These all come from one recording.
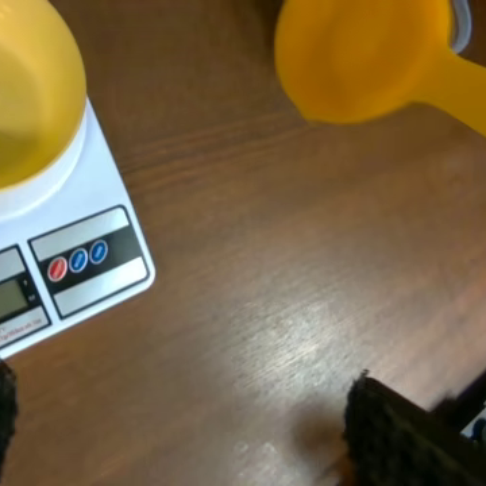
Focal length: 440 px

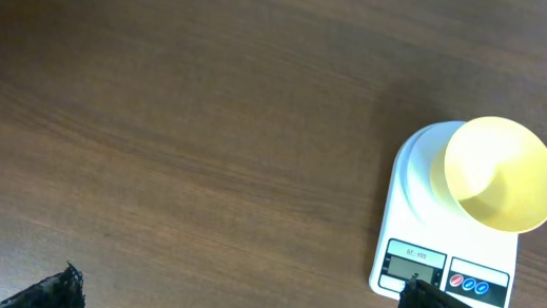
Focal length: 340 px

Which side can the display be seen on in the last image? right
